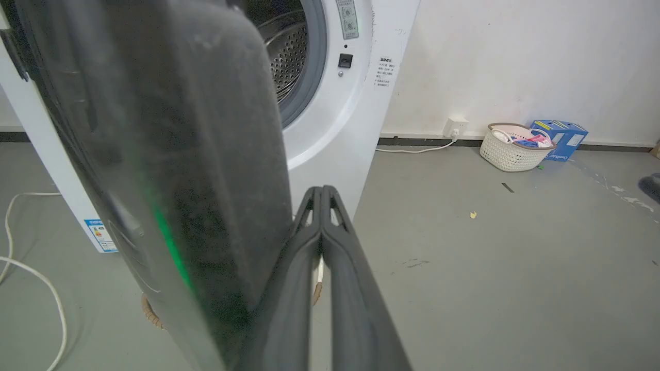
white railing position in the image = Not in view.
estimated depth of the blue box (mm) = 1237
point 514,32 / point 312,23 distance (mm) = 1054
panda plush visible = False.
